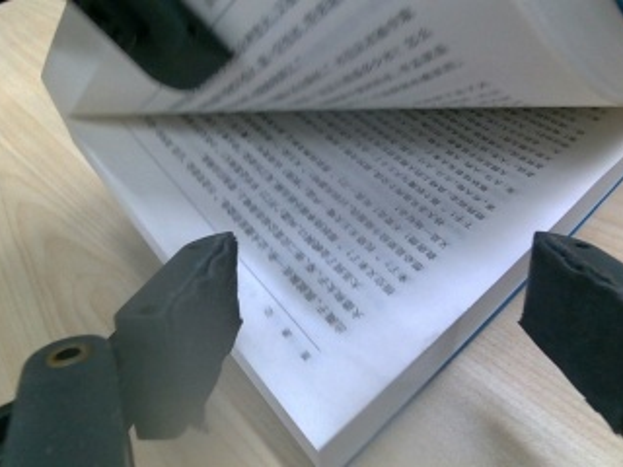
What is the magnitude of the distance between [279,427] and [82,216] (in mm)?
156

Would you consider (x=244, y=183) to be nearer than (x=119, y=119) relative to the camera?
Yes

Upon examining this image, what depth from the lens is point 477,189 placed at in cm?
15.7

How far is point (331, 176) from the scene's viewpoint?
6.58 inches

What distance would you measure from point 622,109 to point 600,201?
1.75 inches

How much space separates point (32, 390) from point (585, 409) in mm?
135

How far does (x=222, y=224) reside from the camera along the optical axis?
155mm

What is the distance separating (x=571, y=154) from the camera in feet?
0.540

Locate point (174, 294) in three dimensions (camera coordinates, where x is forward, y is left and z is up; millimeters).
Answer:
(70, 22, -10)

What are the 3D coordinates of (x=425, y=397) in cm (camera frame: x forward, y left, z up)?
(13.0, -3.6, -5.2)

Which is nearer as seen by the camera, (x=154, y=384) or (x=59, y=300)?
(x=154, y=384)

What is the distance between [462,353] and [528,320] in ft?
0.176

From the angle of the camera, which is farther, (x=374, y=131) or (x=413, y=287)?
(x=374, y=131)

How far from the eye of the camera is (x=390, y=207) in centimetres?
15.2

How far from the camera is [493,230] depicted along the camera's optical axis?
0.447ft

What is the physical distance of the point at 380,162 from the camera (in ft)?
0.559

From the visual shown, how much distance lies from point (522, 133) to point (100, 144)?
0.181 metres

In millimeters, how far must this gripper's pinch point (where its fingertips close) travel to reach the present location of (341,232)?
32

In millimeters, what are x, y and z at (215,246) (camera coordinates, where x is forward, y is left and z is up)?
(87, 19, -3)

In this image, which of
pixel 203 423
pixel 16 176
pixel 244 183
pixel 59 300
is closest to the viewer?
pixel 203 423

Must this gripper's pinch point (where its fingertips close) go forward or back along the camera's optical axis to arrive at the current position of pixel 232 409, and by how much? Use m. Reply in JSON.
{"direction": "forward", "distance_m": 0.030}

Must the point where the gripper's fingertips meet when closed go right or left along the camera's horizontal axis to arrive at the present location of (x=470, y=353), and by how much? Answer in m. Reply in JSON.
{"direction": "right", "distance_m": 0.035}

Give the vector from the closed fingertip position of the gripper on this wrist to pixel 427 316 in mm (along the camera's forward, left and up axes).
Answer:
(0, -13, -16)

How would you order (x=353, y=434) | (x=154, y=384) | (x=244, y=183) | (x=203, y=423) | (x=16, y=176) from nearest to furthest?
(x=154, y=384), (x=353, y=434), (x=203, y=423), (x=244, y=183), (x=16, y=176)

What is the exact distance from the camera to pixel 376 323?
112 millimetres

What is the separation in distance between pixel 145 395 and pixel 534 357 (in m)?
0.118

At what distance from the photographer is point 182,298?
69 mm
